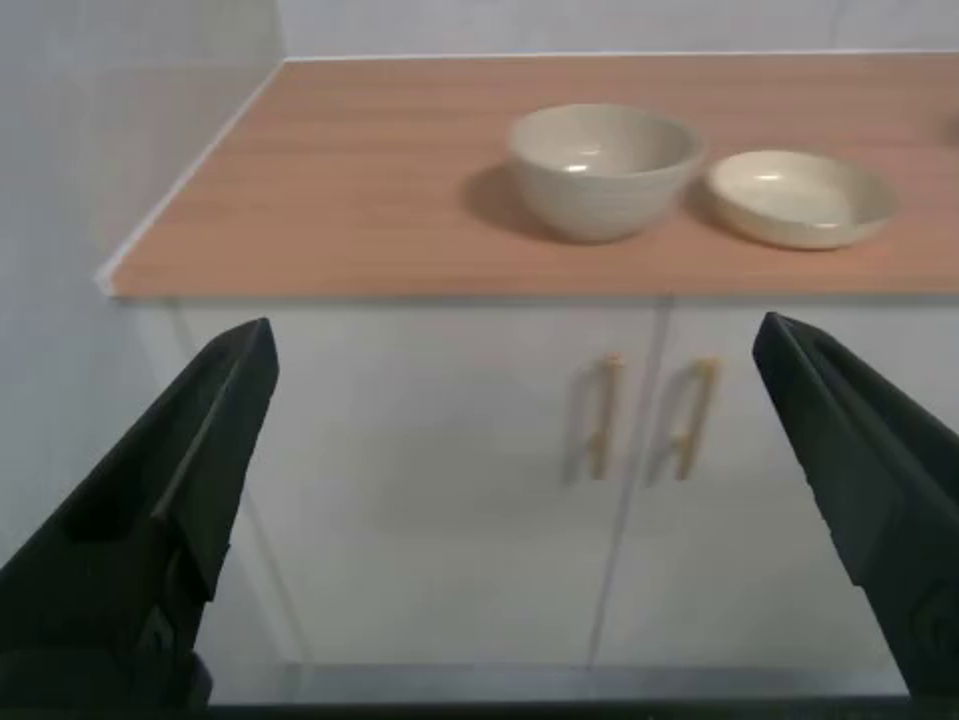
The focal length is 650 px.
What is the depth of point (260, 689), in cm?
82.0
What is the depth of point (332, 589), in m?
0.83
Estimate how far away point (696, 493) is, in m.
0.67
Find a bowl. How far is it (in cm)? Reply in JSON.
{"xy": [604, 157], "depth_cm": 54.9}
